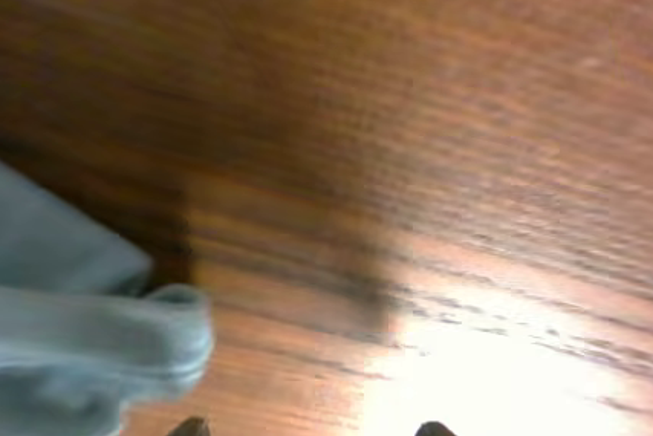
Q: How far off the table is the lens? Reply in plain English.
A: The lens's height over the table is 3.7 inches.
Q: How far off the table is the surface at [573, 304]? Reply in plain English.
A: Measured up from the table, the surface at [573, 304] is at 0.0 inches.
